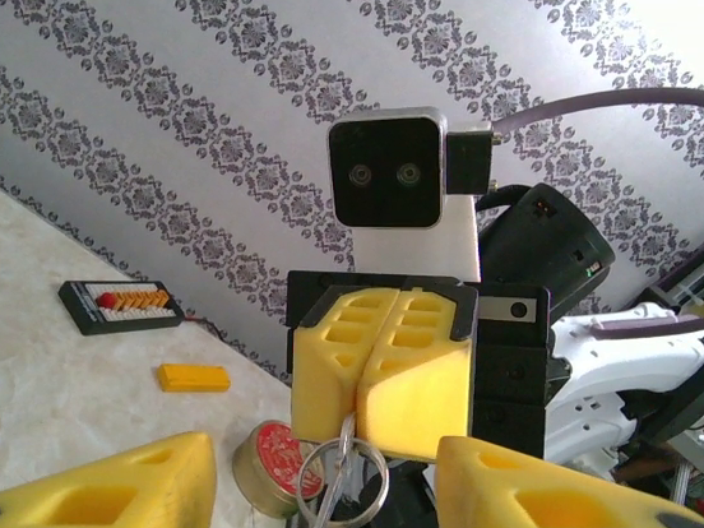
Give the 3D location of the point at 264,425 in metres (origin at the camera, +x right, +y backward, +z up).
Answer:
(-0.098, -0.550, -0.180)

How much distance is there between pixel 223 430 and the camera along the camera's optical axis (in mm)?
556

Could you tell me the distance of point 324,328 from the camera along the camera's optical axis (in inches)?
5.87

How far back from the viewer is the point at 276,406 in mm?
660

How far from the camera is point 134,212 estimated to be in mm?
694

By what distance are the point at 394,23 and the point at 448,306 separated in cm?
54.6

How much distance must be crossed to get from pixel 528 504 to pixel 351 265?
654mm

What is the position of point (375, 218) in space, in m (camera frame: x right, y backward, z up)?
(0.009, -0.198, 0.018)

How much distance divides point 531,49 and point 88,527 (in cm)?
68.4

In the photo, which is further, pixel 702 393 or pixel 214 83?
pixel 214 83

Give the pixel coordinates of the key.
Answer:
(328,491)

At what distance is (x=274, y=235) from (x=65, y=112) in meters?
0.321

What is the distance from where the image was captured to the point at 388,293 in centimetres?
17.1

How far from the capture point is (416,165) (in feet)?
0.610

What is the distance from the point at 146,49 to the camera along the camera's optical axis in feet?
2.032

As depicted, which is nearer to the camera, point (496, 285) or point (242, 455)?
point (496, 285)

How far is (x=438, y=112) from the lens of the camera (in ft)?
0.609

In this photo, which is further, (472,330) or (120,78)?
(120,78)
